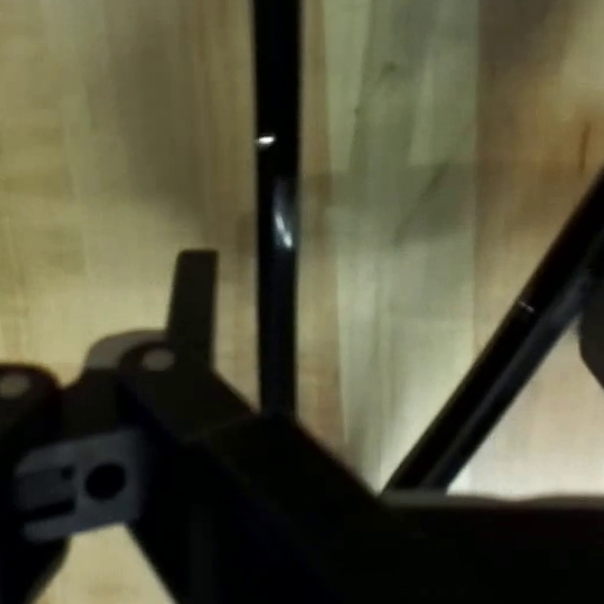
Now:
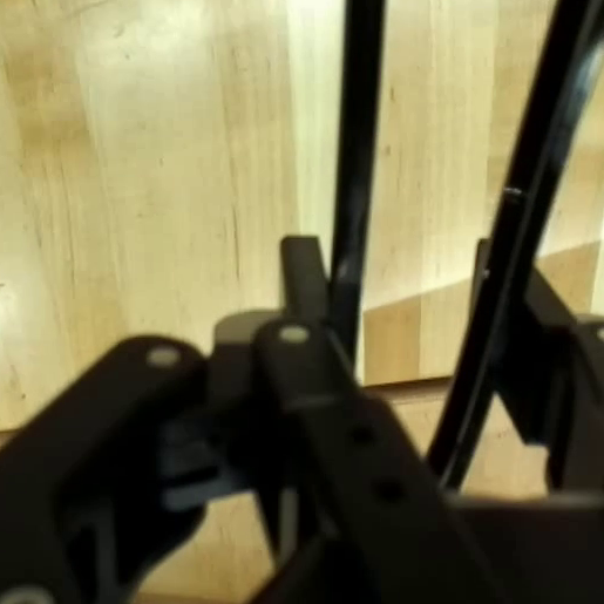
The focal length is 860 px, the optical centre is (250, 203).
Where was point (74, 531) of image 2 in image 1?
on the gripper
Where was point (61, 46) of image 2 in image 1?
hidden
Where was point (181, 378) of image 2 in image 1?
on the gripper
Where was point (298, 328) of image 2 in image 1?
on the gripper
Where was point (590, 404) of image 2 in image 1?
on the gripper
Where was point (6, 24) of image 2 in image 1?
out of view
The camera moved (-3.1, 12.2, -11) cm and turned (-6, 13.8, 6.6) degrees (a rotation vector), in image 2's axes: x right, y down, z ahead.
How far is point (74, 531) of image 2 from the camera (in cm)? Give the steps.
In image 1: it moves with the camera, so can't triangulate
Depth ≈ 9.3 cm
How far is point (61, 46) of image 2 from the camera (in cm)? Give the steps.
In image 1: hidden, so can't triangulate
Depth ≈ 31.1 cm
